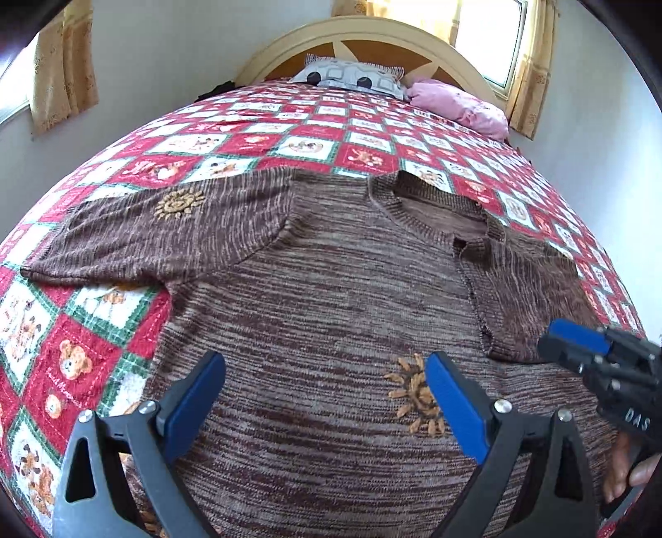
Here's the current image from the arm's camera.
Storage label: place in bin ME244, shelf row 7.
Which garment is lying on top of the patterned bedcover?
A brown knit sweater is lying on top of the bedcover.
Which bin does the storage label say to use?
Bin ME244
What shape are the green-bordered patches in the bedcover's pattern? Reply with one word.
Square
How far does the camera sit from the bed at x=257, y=144, in m?
The depth is 0.343 meters.
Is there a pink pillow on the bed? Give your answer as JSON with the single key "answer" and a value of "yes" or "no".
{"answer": "yes"}
I want to know how far the brown knit sweater at x=331, y=299 is from the camera. (in m)
0.171 meters.
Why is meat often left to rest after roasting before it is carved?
Resting helps the meat hold on to its juices when it is cut.
